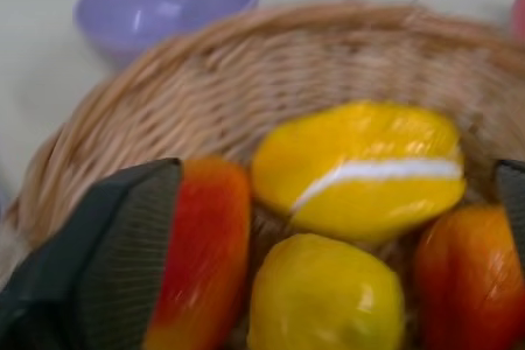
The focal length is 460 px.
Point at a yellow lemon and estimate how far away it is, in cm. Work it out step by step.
Position in the image: (359, 170)
Edge pixels: (252, 181), (462, 166)
Span in the image = √((462 − 252)² + (181 − 166)²) = 211 px
True span ≈ 9.2 cm
Depth = focal length × true span / span in the image = 460 × 9.2 / 211 = 20.1 cm
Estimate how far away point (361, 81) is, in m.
0.219
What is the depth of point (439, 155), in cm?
19.5
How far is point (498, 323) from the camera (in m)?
0.153
